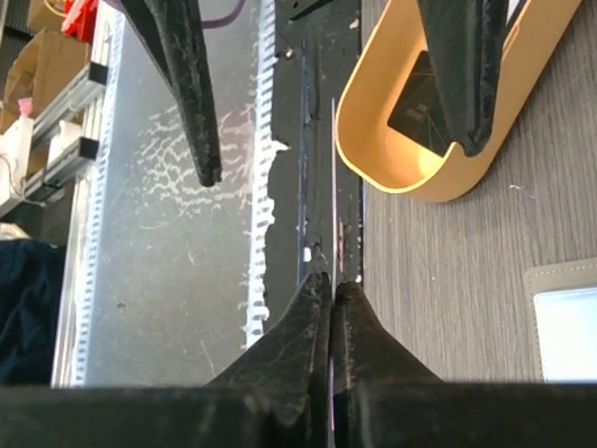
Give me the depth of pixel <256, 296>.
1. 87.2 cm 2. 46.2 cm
2
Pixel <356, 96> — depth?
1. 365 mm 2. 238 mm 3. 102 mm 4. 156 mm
1
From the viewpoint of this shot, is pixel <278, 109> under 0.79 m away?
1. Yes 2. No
1
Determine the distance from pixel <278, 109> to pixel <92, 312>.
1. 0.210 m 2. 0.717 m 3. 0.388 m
3
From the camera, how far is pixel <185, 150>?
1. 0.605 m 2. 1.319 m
1
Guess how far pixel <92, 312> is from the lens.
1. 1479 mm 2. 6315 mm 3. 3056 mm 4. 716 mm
4
